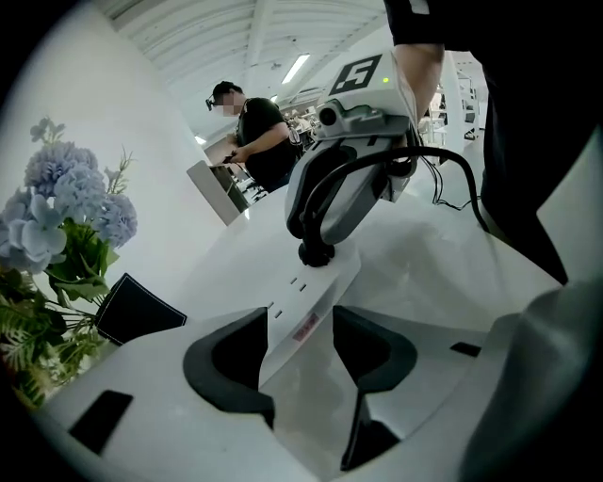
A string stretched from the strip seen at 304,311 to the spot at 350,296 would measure 5.2cm.
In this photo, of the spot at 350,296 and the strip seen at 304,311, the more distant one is the spot at 350,296.
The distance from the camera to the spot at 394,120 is 8.9cm.
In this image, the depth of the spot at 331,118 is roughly 11.4cm.
